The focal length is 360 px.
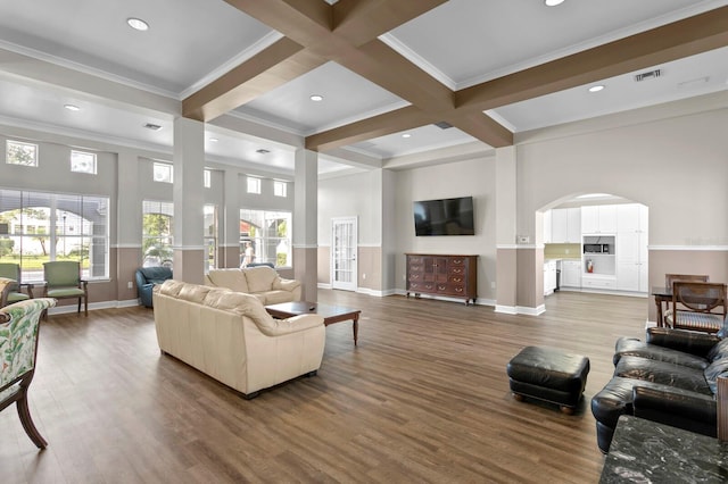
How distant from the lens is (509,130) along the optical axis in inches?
256

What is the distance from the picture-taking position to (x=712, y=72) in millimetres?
4348

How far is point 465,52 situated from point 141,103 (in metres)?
4.08

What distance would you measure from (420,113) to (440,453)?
422cm

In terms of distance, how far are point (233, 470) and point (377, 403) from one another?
4.09ft

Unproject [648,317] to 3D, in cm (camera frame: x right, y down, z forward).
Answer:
(429, 114, 548)

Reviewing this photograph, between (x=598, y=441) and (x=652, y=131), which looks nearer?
(x=598, y=441)

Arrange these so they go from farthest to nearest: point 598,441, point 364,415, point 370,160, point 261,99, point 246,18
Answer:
point 370,160, point 261,99, point 246,18, point 364,415, point 598,441

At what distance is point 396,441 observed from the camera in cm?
248

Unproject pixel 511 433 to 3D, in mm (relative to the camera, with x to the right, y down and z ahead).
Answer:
(1042, 1356, 2576)

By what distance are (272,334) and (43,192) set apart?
20.4 feet

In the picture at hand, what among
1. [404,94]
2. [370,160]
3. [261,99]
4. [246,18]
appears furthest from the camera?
[370,160]

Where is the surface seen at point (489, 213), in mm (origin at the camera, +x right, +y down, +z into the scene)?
(2657, -613, 7699)

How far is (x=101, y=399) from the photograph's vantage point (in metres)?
3.11

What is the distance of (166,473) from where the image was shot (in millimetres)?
2133

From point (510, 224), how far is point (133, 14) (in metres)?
6.23

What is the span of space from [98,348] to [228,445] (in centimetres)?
321

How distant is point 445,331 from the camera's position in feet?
17.9

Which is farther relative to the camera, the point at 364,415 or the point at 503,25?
the point at 503,25

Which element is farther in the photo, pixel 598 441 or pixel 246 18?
pixel 246 18

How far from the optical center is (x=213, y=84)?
14.9 feet

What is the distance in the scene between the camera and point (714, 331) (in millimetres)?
3795

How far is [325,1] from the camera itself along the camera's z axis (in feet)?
10.00
